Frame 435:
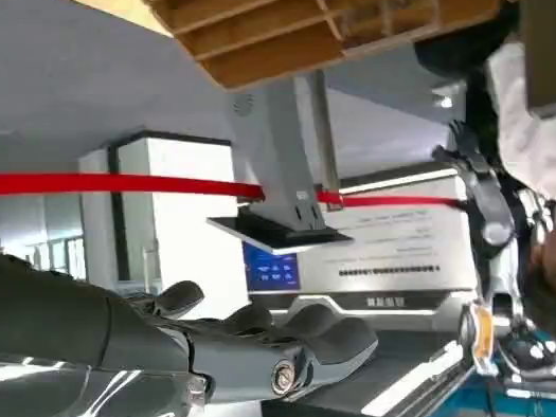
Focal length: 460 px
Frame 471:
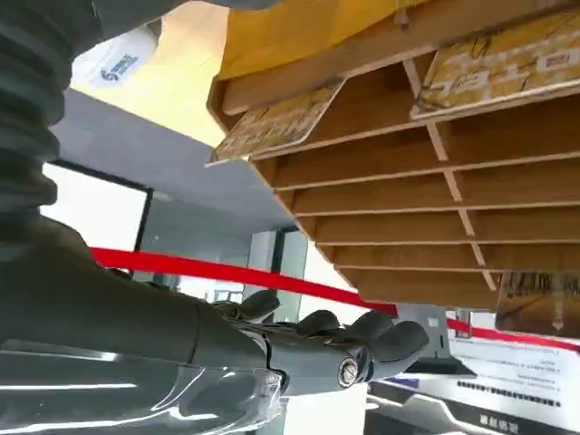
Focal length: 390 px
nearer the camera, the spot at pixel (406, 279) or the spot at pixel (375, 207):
the spot at pixel (375, 207)
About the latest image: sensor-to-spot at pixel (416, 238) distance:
0.21 m
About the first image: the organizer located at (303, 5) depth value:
0.29 m
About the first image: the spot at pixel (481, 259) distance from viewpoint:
1.93 m
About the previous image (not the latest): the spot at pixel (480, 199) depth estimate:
1.86 m
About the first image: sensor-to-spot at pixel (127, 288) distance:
3.70 m
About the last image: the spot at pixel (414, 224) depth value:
0.21 m
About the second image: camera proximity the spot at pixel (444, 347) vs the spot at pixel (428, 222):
the spot at pixel (428, 222)
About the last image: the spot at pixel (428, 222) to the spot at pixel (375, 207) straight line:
0.03 m
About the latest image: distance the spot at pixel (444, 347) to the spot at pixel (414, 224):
1.39 m
